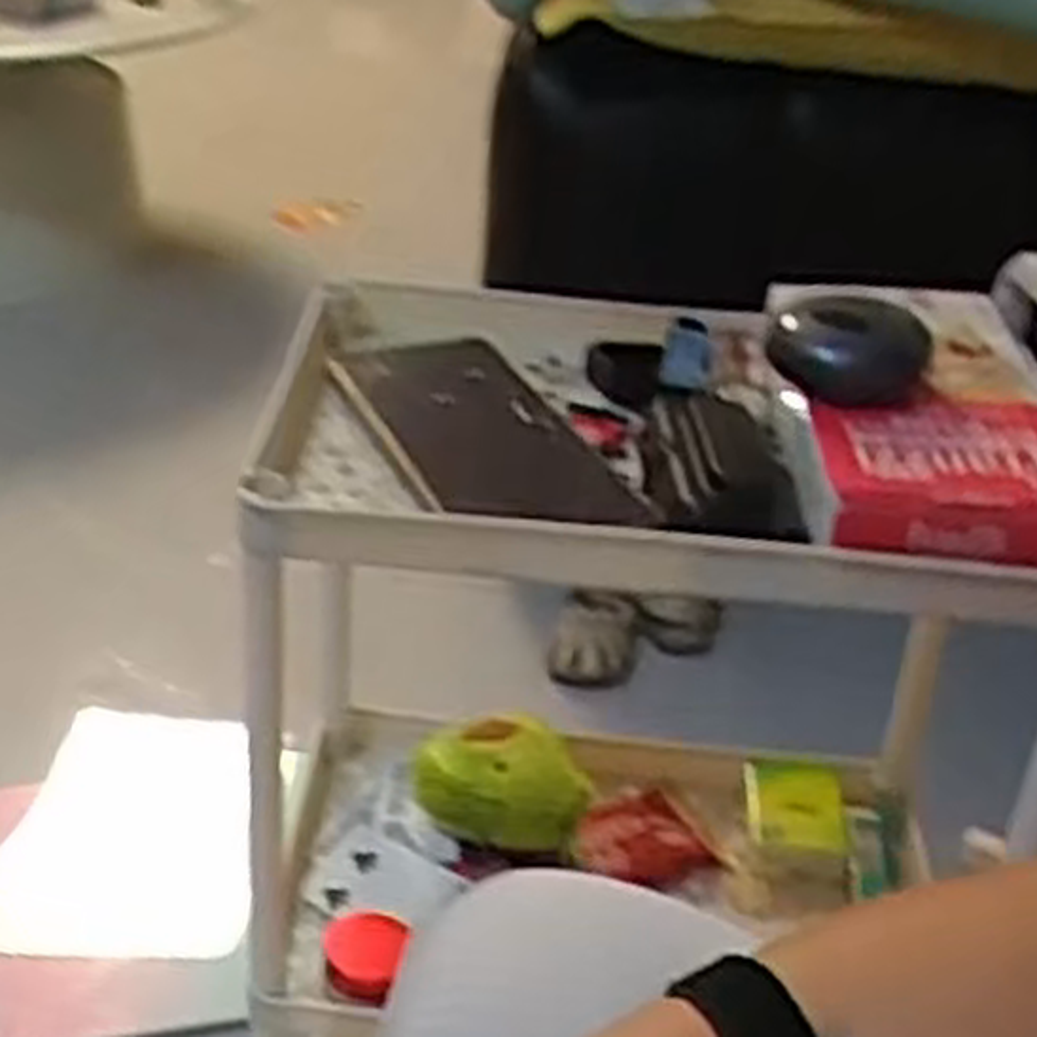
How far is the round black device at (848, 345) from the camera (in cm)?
58.0
